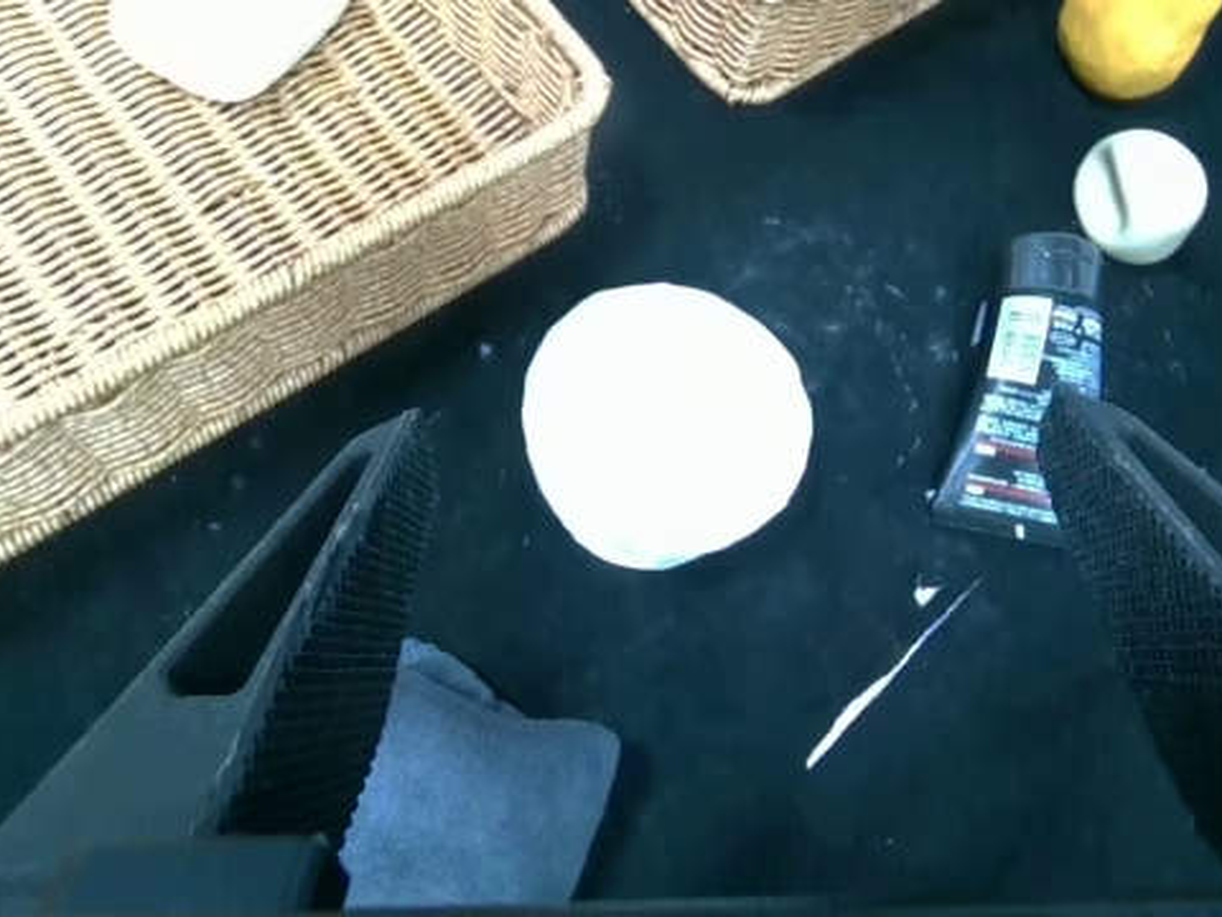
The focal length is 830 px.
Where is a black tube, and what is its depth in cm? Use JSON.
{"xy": [1045, 329], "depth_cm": 33.7}
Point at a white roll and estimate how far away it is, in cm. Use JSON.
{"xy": [665, 406], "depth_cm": 29.3}
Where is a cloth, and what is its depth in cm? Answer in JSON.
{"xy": [490, 778], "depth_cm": 23.4}
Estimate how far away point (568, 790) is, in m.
0.24
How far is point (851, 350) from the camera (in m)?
0.36
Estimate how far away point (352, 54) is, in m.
0.36
